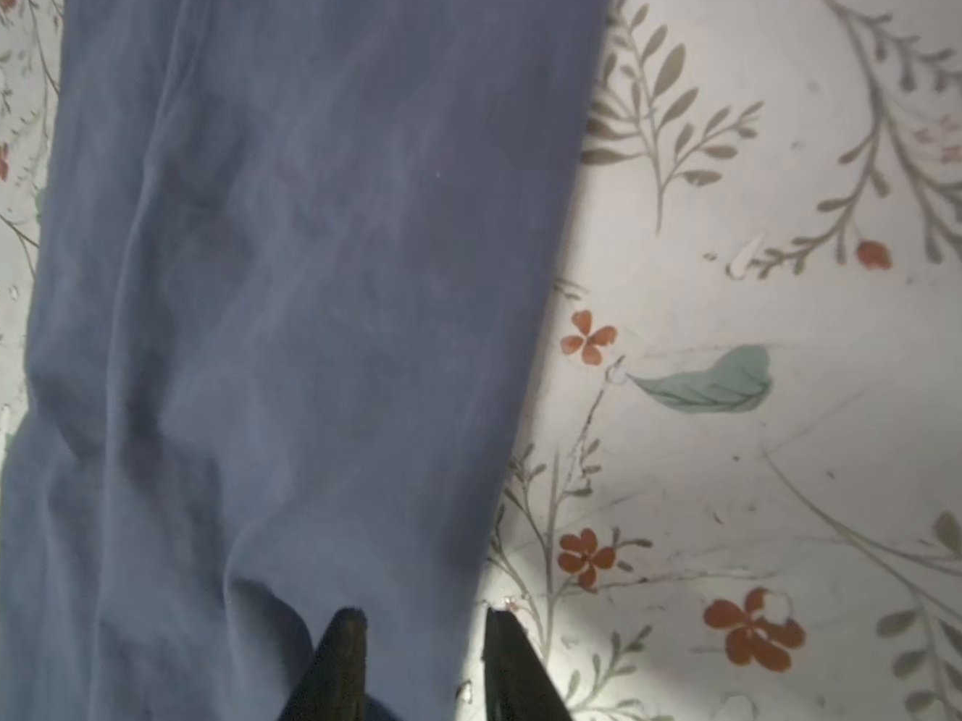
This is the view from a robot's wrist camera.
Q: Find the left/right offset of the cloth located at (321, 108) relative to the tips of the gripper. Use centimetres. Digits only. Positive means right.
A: -3.1
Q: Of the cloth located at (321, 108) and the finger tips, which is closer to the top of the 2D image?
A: the cloth located at (321, 108)
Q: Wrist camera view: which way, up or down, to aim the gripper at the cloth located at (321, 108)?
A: up
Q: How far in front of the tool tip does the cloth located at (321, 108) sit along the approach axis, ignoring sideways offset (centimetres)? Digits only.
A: 9.6
